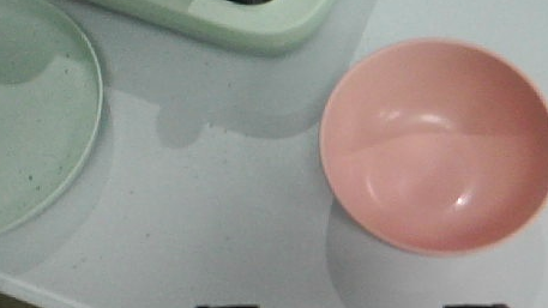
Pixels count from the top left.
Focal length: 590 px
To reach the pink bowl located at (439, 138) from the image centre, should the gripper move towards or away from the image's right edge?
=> Towards.
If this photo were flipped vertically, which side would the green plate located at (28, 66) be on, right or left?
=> Left.
